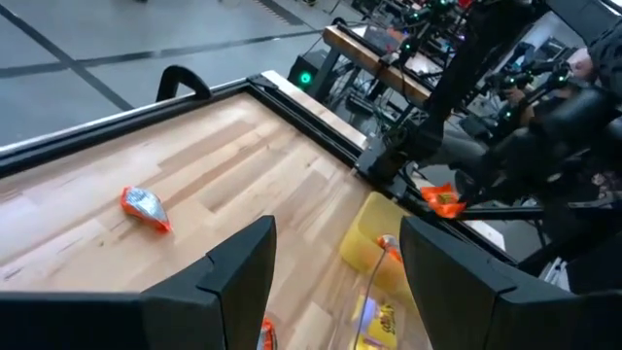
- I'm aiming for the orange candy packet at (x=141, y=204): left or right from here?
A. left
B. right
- A
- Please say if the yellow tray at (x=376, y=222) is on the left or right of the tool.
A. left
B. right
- B
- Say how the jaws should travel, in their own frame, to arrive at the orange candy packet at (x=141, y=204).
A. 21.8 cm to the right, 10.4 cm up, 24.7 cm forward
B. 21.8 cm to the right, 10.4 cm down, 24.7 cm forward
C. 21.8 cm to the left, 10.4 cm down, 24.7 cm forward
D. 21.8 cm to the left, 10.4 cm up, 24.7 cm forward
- C
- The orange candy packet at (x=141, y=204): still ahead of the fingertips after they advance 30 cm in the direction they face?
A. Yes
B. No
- B
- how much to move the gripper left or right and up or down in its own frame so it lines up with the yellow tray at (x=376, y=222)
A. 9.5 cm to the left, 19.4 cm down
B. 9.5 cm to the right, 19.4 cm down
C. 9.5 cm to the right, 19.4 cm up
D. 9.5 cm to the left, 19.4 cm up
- B
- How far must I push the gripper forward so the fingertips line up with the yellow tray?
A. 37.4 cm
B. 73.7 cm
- A
